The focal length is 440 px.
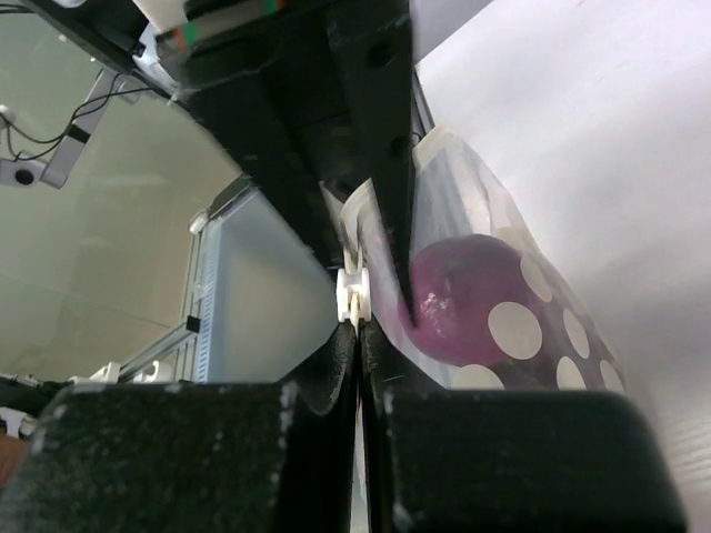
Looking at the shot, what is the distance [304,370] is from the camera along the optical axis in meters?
0.094

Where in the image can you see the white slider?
(351, 298)

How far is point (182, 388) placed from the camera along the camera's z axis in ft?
0.115

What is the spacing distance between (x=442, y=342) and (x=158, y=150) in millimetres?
1513

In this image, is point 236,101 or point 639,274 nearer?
point 236,101

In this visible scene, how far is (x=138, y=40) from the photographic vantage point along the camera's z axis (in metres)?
0.409

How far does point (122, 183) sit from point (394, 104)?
151.3cm

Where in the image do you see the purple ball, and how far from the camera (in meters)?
(461, 300), 0.221 meters

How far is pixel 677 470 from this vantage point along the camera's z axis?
0.914 ft

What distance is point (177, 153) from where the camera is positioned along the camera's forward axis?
1503mm

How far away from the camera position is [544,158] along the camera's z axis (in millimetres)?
442

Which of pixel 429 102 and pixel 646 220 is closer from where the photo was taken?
pixel 646 220

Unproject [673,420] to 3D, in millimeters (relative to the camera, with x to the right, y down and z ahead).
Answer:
(212, 102, 290)

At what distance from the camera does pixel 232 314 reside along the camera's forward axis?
0.740 meters

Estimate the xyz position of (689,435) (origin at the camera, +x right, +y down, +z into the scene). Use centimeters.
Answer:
(21.6, 10.9, 28.2)

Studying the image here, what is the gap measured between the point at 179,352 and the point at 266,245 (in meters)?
0.236

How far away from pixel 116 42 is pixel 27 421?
0.703m

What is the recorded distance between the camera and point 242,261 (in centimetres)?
78.9

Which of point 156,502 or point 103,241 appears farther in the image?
point 103,241
